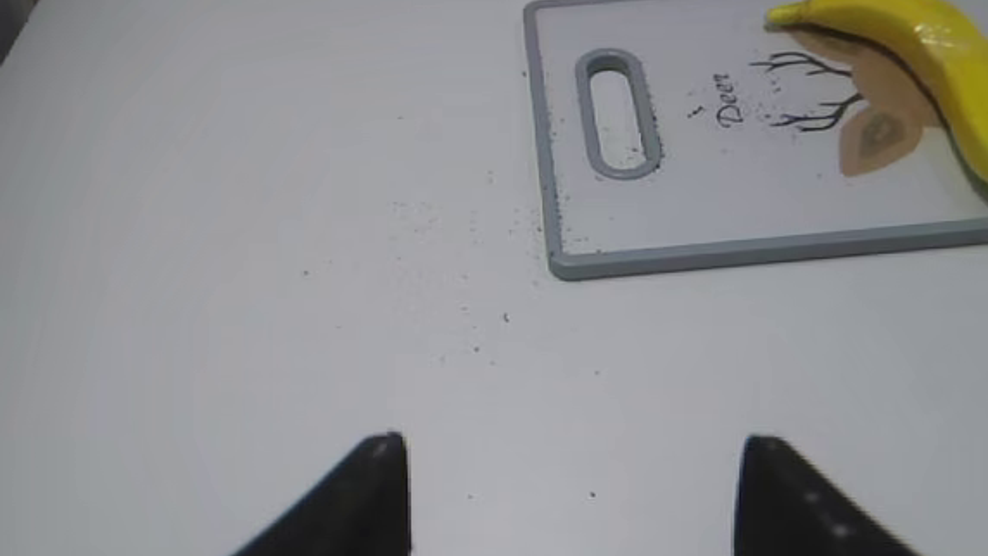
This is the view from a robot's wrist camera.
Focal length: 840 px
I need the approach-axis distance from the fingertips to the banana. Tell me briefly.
0.349 m from the fingertips.
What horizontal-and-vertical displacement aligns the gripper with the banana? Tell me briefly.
You'd go 0.202 m to the right and 0.020 m up.
